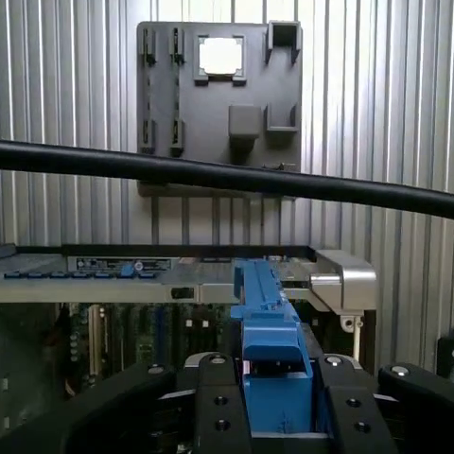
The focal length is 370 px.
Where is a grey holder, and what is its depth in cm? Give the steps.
Location: (211, 108)
Edge pixels: (137, 96), (301, 96)
Span in pixels = 301 − 137 = 164 px
True span ≈ 20.3 cm
Distance = focal length × true span ÷ span in pixels = 370 × 20.3 ÷ 164 = 45.8 cm
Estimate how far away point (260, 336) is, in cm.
11.4
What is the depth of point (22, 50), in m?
0.459
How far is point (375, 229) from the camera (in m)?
0.488
